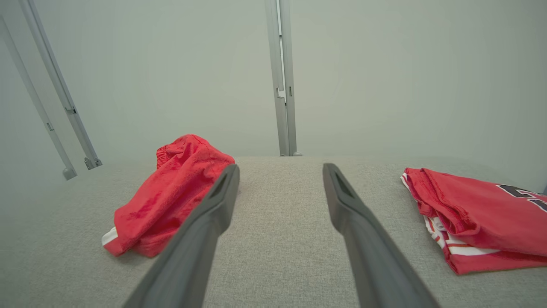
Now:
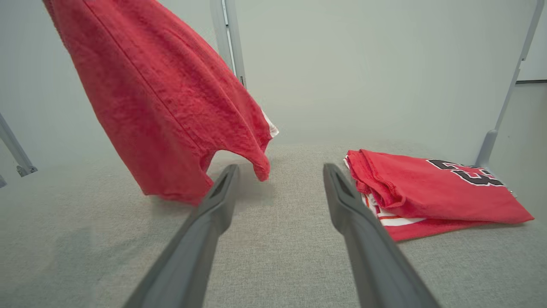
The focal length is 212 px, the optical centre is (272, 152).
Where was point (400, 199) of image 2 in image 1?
[473, 227]
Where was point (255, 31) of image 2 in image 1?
[307, 43]
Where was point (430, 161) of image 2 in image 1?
[502, 187]
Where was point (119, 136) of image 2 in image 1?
moved
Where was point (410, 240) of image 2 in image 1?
[482, 272]
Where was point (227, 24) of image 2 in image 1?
[281, 34]
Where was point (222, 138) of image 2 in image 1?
moved
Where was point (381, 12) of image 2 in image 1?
[443, 23]
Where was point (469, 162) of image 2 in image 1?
[540, 190]
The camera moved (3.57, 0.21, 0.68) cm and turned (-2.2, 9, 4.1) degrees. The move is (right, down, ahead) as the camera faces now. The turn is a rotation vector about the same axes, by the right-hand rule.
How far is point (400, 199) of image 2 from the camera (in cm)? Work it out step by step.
In image 1: (473, 227)
Lens distortion: too large to triangulate
Depth ≈ 25.2 cm
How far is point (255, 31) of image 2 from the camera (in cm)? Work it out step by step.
In image 1: (307, 43)
Lens distortion: small
Corrected for the turn = (307, 43) rotated by (2.2, -9, -4.1) degrees = (266, 33)
Parallax in x = 266 - 255 = 11 px
Pixels from centre = 266 - 272 = -6 px
Depth = (focal length · move right - pixels from centre · move ahead) / parallax = (212 · 3.57 - (-6) · 0.68) / 11 = (756.84 - (-4.08)) / 11 = 760.92 / 11 = 69.2 cm
